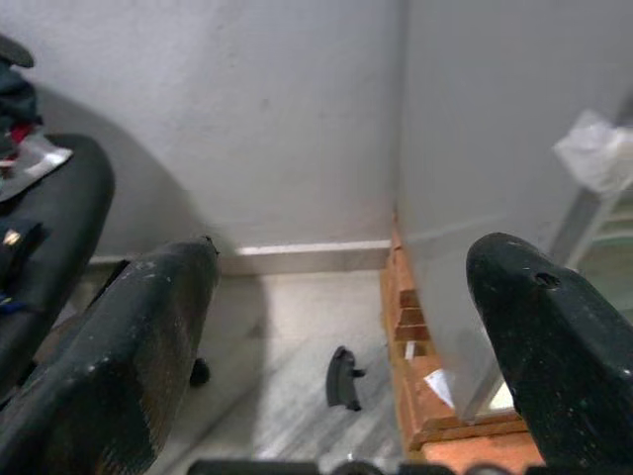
Q: Can you tell how far the surface at (24, 210) is from the camera? [meters] Digits only.
A: 0.497
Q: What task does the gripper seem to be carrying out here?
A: Possibly picking something up off the floor
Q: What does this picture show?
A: A gripper with two dark fingers is held above a pale floor in the corner of a room, with a cluttered black surface on the left and a grey panel on the right.
Q: Along the viewing direction, how far away is the spot seen at (425, 387)? [meters] Digits only.
A: 0.601
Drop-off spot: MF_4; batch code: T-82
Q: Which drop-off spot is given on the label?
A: MF_4
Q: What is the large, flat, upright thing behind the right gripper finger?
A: A smooth grey panel
